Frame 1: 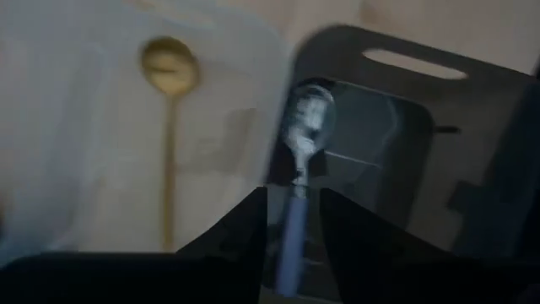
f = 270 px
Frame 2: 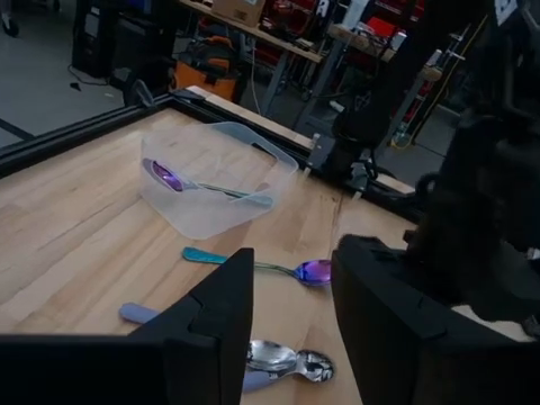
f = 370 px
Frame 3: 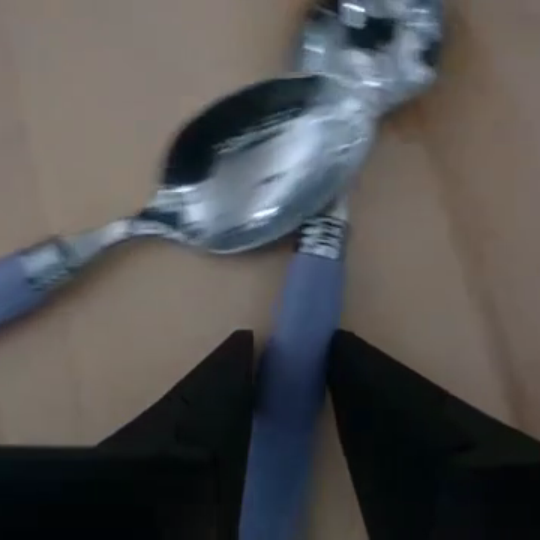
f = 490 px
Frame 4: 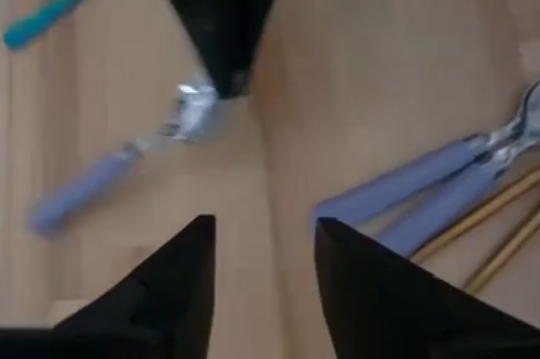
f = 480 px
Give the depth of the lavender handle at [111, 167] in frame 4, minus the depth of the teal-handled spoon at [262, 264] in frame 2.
-6.5 inches.

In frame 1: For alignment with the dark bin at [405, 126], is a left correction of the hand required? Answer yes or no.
No.

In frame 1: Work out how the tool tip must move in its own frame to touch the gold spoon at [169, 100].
Left by 3.6 inches; up by 0.9 inches; forward by 4.6 inches.

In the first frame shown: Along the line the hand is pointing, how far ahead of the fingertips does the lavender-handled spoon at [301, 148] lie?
~3.8 inches.

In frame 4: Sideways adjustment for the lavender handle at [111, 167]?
Left by 3.3 inches.

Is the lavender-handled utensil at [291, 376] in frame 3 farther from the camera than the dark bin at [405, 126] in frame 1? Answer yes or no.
No.

